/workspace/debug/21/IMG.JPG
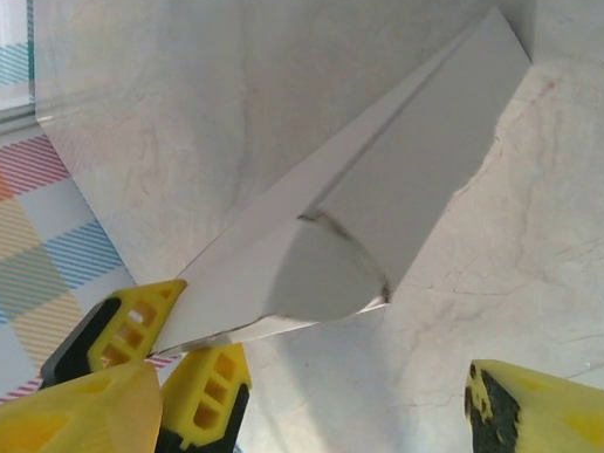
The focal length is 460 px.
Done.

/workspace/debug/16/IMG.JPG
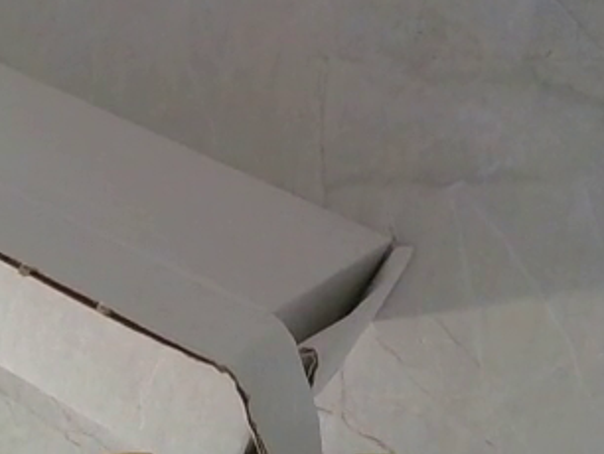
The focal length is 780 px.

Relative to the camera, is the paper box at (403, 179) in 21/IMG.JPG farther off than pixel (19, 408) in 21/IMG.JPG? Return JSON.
{"estimate": true}

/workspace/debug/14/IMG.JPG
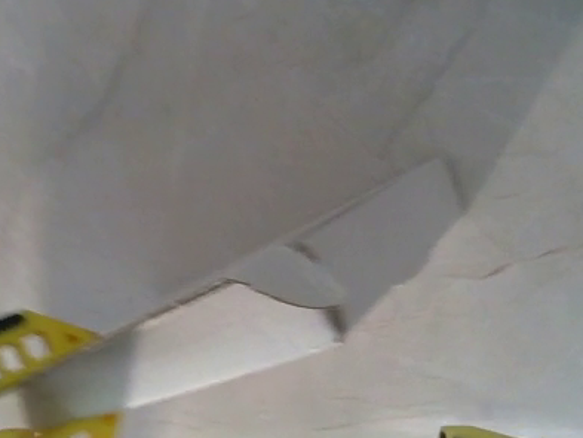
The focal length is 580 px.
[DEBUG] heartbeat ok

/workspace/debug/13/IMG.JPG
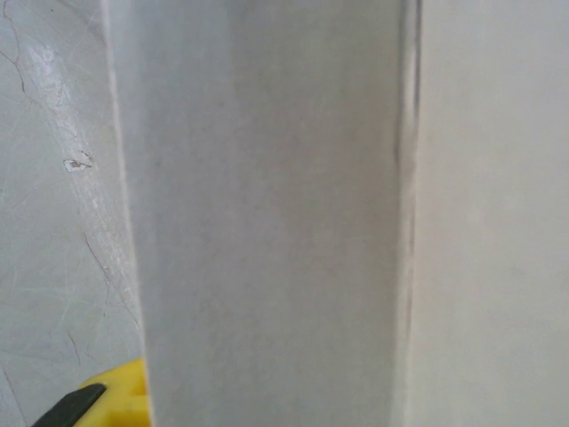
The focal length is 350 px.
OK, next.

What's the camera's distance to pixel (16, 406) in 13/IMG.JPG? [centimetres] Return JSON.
{"estimate_cm": 18}

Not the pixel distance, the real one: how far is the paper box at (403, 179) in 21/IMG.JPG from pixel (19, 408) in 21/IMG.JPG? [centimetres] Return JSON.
{"estimate_cm": 9}

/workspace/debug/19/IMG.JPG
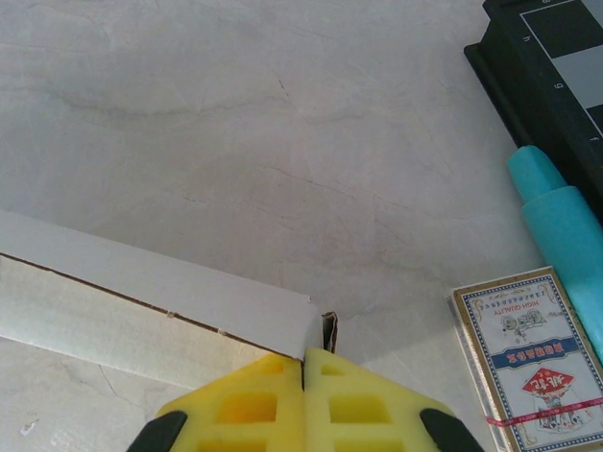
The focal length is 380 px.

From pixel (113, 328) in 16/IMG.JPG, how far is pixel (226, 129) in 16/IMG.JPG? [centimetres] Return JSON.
{"estimate_cm": 15}

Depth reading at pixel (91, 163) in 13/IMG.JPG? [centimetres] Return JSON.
{"estimate_cm": 16}

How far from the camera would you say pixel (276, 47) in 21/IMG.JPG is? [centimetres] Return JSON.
{"estimate_cm": 27}

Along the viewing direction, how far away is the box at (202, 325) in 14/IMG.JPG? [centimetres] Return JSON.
{"estimate_cm": 17}

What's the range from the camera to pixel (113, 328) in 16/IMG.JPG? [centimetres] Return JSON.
{"estimate_cm": 12}

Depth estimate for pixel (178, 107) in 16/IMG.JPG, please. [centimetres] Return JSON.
{"estimate_cm": 26}

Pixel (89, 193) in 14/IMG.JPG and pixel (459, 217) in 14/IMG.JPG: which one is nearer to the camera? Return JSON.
{"estimate": "pixel (459, 217) in 14/IMG.JPG"}

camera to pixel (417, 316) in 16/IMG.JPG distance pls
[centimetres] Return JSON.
{"estimate_cm": 24}

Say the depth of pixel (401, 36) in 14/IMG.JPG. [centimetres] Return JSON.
{"estimate_cm": 26}

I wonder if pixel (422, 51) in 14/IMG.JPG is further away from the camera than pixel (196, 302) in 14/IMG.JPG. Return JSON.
{"estimate": true}

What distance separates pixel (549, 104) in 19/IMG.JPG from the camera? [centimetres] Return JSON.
{"estimate_cm": 23}

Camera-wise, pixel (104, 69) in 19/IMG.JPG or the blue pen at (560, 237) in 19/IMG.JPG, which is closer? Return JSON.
{"estimate": "blue pen at (560, 237) in 19/IMG.JPG"}

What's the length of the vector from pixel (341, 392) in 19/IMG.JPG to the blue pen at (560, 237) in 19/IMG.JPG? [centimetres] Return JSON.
{"estimate_cm": 20}

